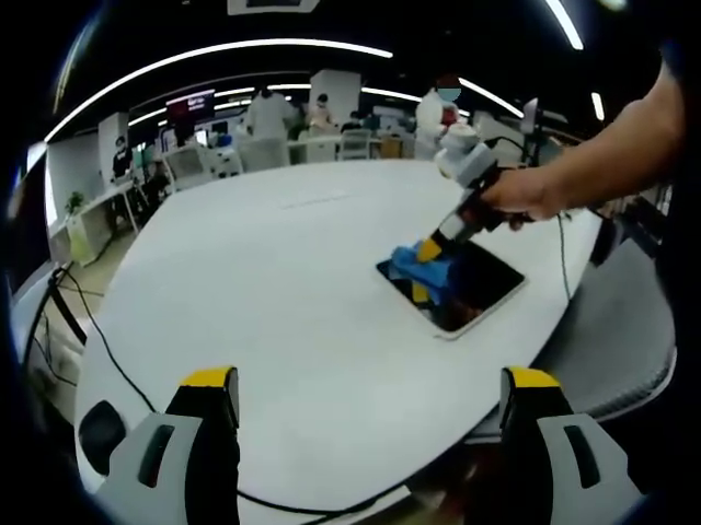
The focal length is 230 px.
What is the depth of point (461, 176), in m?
0.249
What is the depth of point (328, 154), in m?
2.818
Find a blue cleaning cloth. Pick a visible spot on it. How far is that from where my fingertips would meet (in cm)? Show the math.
Where the fingertips would meet: at (359, 356), depth: about 12.4 cm
Blue cleaning cloth: at (429, 273), depth: about 31.5 cm
Ahead = object depth - fingertip depth = 31.5 - 12.4 = 19.1 cm
Right of the fingertips: about 9.5 cm
Down from the fingertips: about -4.1 cm
Straight-line distance = sqrt(ahead^2 + right^2 + down^2) = sqrt(19.1^2 + 9.5^2 + (-4.1)^2) = 21.7 cm
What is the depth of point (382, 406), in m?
0.181
